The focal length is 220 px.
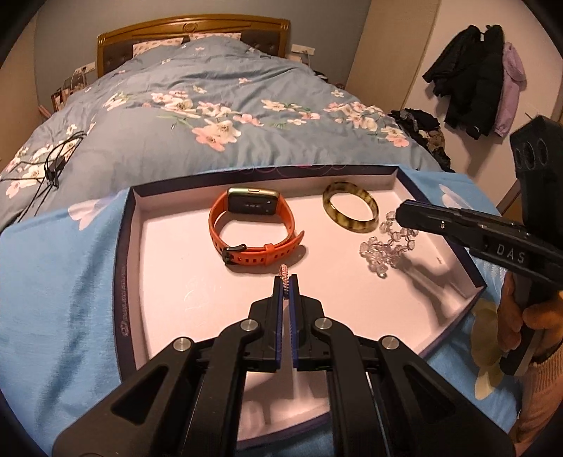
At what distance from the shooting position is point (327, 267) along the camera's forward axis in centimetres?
16.6

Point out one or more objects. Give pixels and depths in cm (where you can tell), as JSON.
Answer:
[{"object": "shallow white tray", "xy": [169, 267], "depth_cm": 13.9}, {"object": "black cable", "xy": [52, 158]}, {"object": "orange smartwatch", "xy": [252, 225], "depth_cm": 17.8}, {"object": "floral blue duvet", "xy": [197, 116], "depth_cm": 44.0}, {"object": "tortoiseshell bangle", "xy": [350, 211]}, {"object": "thin pink beaded bracelet", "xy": [284, 276]}]

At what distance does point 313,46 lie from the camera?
166.4 centimetres

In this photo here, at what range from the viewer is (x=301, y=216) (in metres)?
0.196

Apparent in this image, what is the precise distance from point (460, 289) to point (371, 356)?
0.195m

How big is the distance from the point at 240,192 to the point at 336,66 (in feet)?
8.466

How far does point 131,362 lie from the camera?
76 millimetres

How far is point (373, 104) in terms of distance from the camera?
1853 millimetres

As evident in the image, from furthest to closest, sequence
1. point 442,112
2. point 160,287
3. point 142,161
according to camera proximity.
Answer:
point 442,112, point 142,161, point 160,287

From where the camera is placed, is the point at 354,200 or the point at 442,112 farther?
the point at 442,112

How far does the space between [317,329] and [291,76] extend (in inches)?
46.02

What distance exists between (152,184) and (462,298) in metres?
0.322

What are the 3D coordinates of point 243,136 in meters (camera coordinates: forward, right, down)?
(0.456, -0.091, -0.205)

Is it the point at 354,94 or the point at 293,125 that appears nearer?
the point at 293,125

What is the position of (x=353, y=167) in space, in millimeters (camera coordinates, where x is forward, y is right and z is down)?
(222, 76, -65)

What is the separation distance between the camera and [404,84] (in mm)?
1418

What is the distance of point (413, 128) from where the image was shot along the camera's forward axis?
49.45 inches

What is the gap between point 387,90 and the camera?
162.2 centimetres
